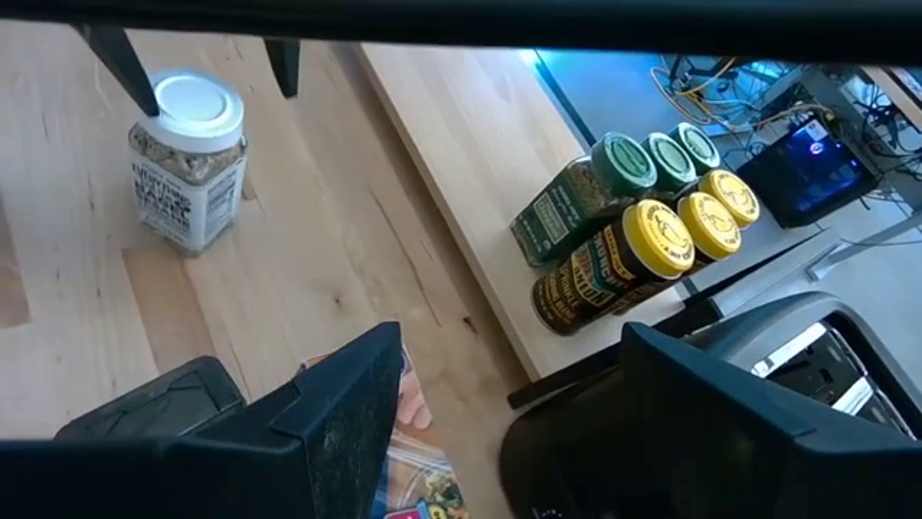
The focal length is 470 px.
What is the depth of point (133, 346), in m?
0.256
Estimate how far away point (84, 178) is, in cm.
28.6
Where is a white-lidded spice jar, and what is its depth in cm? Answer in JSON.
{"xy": [188, 143], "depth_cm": 21.7}
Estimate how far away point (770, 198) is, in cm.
281.2
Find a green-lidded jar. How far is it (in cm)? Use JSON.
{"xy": [607, 179], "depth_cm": 29.7}
